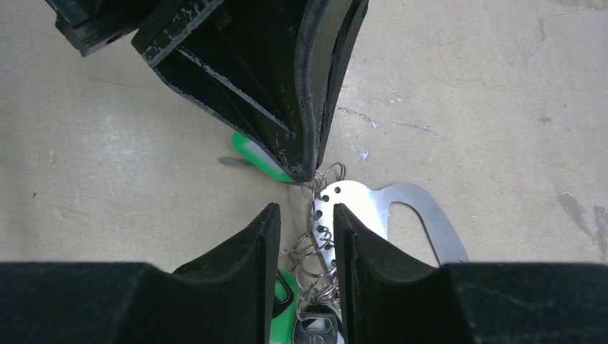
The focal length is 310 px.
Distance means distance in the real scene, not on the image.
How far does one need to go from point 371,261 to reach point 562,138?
8.52 inches

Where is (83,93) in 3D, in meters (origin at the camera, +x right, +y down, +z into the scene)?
(-0.123, -0.045, 0.167)

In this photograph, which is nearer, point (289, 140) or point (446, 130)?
point (289, 140)

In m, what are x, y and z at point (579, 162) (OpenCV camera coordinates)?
(0.188, -0.010, 0.214)

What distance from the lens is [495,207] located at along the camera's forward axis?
0.198m

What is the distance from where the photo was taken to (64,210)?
157 mm

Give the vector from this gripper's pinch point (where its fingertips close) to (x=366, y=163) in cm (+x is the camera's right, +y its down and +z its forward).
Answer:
(3.5, -2.3, 3.8)

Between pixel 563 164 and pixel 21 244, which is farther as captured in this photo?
pixel 563 164

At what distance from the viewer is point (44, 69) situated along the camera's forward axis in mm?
165

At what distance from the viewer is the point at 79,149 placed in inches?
6.38

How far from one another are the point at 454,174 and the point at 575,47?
0.146 m

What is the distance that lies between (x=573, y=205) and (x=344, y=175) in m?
0.160

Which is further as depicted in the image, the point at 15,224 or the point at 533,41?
the point at 533,41

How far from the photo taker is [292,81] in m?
0.099

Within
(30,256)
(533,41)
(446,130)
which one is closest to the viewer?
(30,256)

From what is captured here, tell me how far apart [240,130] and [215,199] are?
57 mm

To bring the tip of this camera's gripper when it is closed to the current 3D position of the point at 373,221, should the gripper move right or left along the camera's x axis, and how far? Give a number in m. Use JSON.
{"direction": "right", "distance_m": 0.039}

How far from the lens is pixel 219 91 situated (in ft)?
0.395

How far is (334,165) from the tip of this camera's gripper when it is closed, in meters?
0.044

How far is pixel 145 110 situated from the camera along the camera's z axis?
0.560 ft

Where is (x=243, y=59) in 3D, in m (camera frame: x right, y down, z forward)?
(-0.022, -0.039, 0.104)

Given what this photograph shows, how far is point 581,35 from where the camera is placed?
232 millimetres

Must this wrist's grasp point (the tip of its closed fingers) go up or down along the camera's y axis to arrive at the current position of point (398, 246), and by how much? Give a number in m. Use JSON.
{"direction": "down", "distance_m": 0.025}

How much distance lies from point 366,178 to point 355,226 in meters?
0.080

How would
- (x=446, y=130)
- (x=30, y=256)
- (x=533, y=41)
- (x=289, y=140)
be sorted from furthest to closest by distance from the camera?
(x=533, y=41), (x=446, y=130), (x=30, y=256), (x=289, y=140)

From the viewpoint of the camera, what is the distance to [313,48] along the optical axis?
0.075 meters

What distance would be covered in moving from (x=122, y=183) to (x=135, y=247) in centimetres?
3.5
